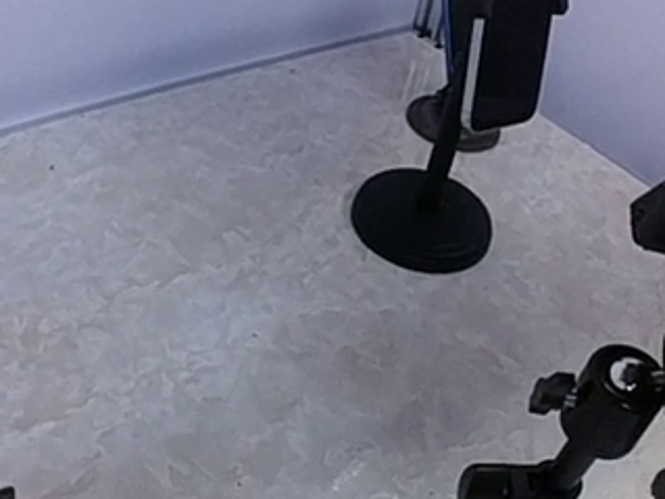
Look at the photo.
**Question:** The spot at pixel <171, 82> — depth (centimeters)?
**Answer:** About 70.5 cm

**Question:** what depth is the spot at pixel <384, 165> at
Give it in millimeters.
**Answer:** About 637 mm

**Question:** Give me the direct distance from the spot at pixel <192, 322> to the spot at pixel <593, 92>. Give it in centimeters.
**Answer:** About 54.7 cm

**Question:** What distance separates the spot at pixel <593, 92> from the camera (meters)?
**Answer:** About 0.788 m

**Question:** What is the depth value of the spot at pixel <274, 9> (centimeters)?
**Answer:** About 74.1 cm

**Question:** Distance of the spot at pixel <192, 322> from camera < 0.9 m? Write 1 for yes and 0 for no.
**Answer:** 1

